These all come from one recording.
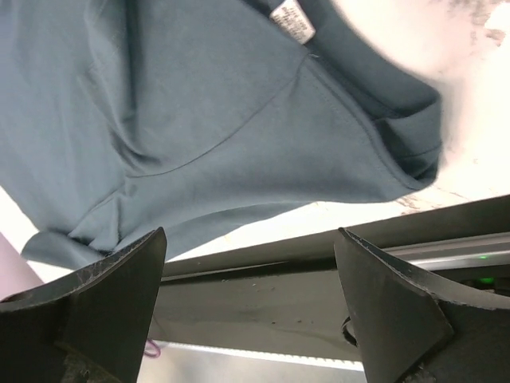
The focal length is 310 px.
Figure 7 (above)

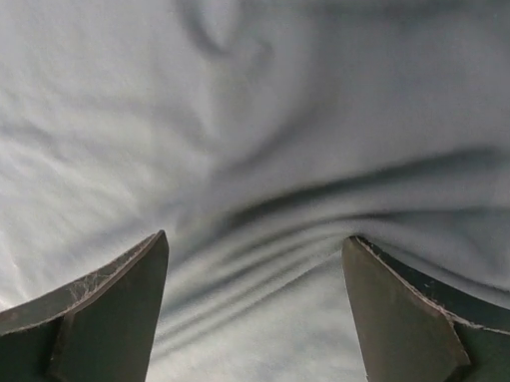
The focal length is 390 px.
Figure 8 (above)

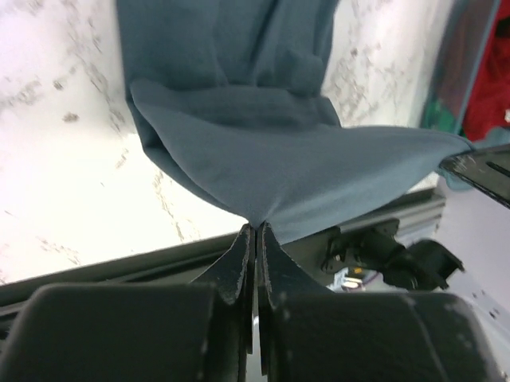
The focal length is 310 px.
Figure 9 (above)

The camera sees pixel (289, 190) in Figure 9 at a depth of 0.170 meters.
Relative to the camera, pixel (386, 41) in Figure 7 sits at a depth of 0.167 meters.
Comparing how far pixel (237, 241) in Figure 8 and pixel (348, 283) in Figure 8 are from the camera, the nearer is pixel (348, 283) in Figure 8.
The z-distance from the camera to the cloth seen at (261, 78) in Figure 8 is 0.144 meters.
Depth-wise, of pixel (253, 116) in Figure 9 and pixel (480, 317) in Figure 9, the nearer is pixel (253, 116) in Figure 9.
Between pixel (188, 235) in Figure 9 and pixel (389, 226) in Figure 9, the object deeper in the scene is pixel (389, 226) in Figure 9.
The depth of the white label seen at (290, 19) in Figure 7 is 0.184 meters.
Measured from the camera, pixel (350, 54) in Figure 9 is 0.402 meters away.
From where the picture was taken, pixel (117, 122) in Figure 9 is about 0.269 meters away.
